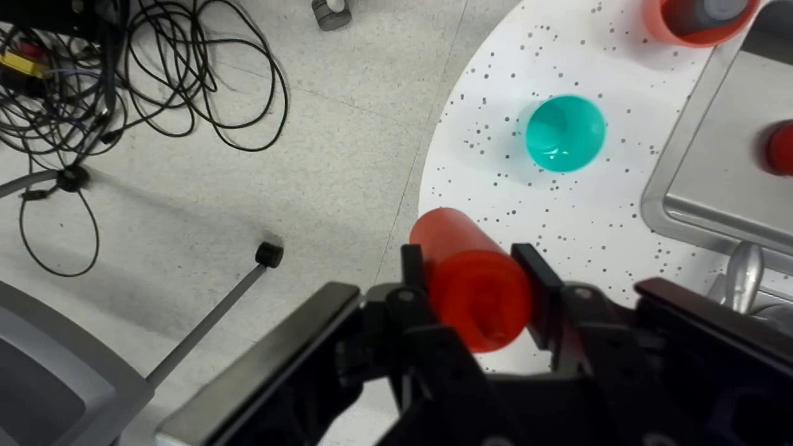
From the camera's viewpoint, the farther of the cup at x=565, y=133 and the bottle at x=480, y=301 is the cup.
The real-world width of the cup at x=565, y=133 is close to 48 millimeters.
